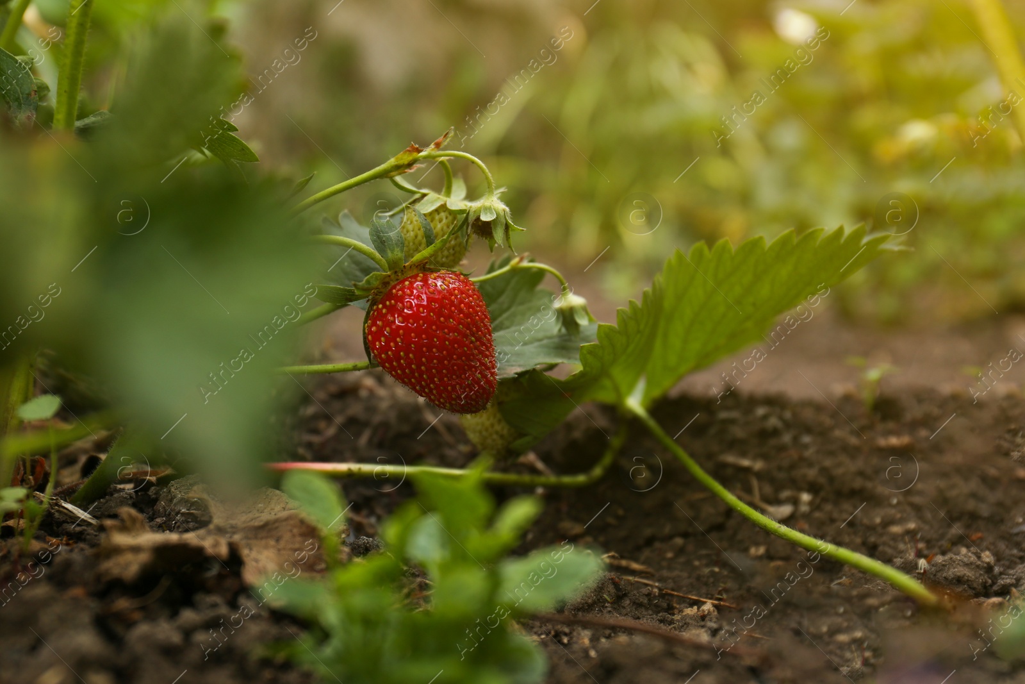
the ripe red strawberry at <437, 340> span across	3.1 cm
the serrated green leaf at <695, 318> longest visible dimension	9.8 cm
lens-to-ripe red strawberry at <437, 340> distance	19.1 cm
